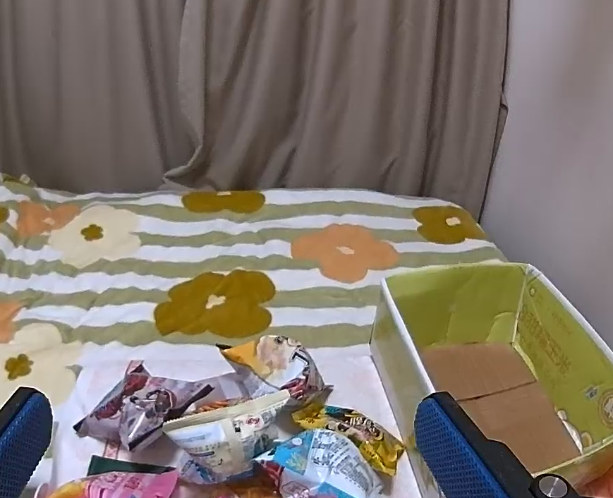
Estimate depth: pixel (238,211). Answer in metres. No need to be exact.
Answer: approximately 1.3m
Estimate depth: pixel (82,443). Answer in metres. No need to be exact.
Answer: approximately 0.4m
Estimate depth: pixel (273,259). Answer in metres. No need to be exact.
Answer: approximately 1.1m
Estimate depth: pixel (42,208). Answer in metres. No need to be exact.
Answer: approximately 1.3m
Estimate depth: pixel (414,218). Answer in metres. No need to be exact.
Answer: approximately 1.4m
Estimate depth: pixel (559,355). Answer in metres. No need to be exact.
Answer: approximately 0.5m
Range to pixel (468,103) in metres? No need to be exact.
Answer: approximately 1.5m
